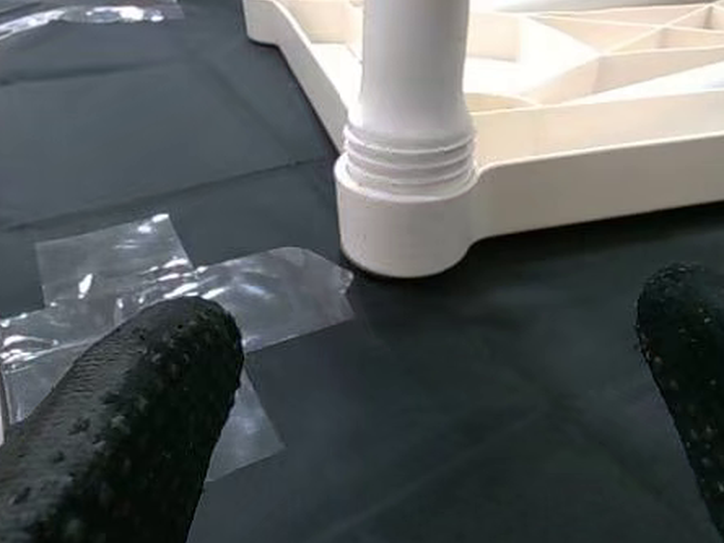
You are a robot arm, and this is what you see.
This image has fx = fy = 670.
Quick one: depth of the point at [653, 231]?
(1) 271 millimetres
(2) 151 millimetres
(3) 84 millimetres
(1)
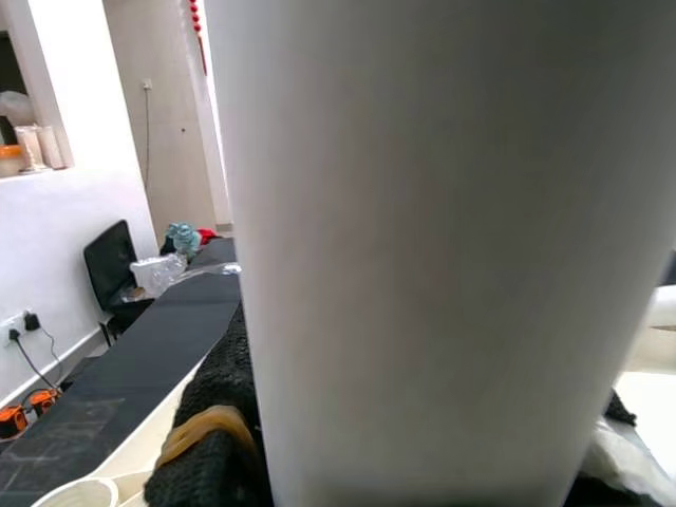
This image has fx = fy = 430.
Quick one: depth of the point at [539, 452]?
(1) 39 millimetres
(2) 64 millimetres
(2)
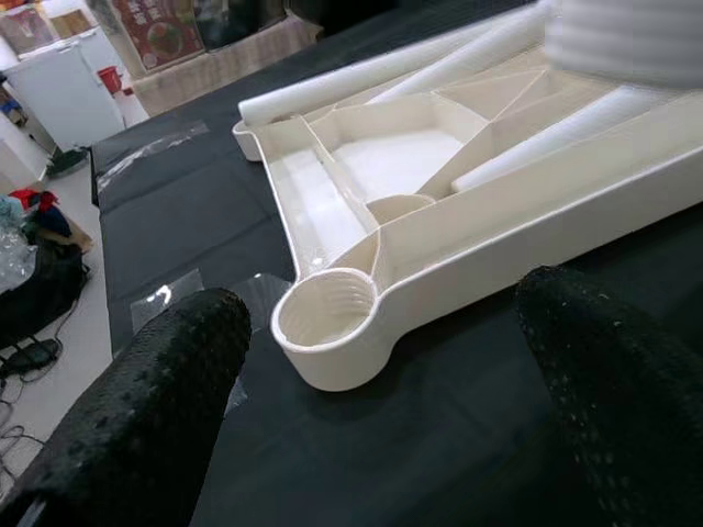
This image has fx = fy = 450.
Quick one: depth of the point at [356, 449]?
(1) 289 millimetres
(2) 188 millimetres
(2)
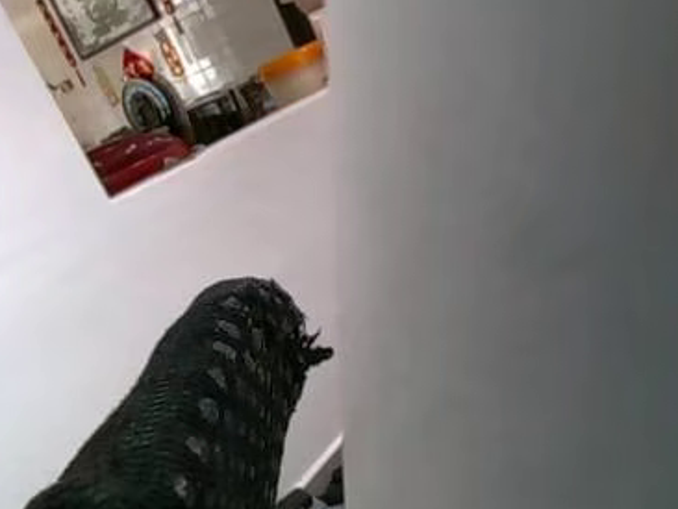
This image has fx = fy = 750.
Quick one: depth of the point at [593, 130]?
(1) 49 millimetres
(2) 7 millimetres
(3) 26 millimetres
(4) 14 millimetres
(1)
